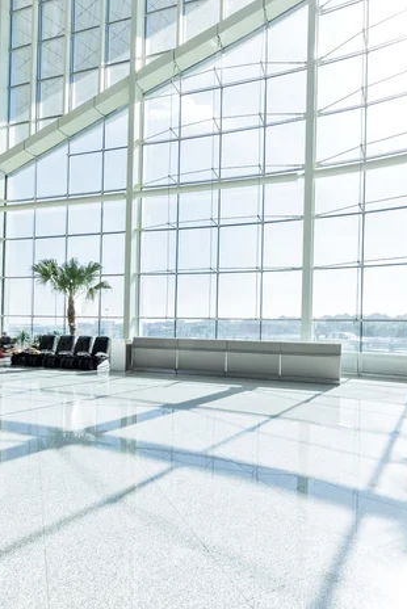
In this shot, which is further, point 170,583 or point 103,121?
point 103,121

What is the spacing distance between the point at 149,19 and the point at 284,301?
1132 centimetres

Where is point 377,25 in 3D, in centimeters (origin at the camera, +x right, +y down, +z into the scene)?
(504, -805, 1552)

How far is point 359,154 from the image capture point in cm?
1533

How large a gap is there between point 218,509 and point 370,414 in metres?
5.14

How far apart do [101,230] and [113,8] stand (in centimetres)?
808

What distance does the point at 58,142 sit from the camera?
850 inches

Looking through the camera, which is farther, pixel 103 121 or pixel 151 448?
pixel 103 121

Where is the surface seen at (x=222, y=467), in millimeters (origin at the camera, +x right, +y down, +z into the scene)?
(181, 1553, 4929)

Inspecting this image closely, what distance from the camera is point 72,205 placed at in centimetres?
2039

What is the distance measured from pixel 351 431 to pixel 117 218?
14508 millimetres

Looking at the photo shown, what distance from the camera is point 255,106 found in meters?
17.2

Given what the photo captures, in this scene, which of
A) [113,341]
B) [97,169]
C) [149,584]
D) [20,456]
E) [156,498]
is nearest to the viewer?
[149,584]

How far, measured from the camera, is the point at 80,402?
9281 millimetres

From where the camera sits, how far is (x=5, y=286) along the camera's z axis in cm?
2242

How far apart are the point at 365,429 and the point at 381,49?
499 inches

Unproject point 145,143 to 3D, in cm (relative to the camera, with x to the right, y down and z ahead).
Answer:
(-205, -565, 1898)

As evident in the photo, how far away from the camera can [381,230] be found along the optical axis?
14.8 m

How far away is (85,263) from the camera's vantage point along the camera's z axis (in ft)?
63.4

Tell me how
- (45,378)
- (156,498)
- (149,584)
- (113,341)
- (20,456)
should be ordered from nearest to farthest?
(149,584), (156,498), (20,456), (45,378), (113,341)

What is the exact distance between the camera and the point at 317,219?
609 inches

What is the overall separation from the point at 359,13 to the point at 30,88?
13.0 m
